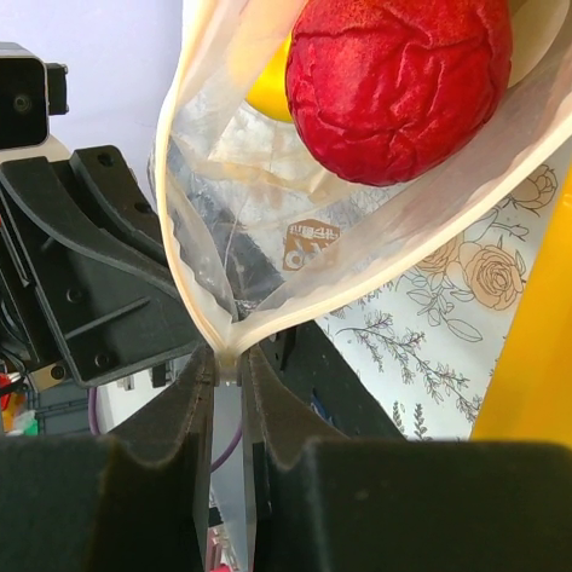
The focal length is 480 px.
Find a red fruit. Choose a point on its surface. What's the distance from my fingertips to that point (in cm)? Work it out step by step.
Where the fingertips would meet: at (229, 356), depth ≈ 14.9 cm
Red fruit: at (396, 81), depth ≈ 12.6 cm
Ahead = object depth - fingertip depth = 12.6 - 14.9 = -2.3 cm
Right of the fingertips ≈ 4.5 cm
Down from the fingertips ≈ -7.6 cm
Total distance = √(ahead² + right² + down²) = √((-2.3)² + 4.5² + (-7.6)²) = 9.1 cm
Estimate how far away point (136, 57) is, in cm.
59.5
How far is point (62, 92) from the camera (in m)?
0.230
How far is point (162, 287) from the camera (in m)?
0.164
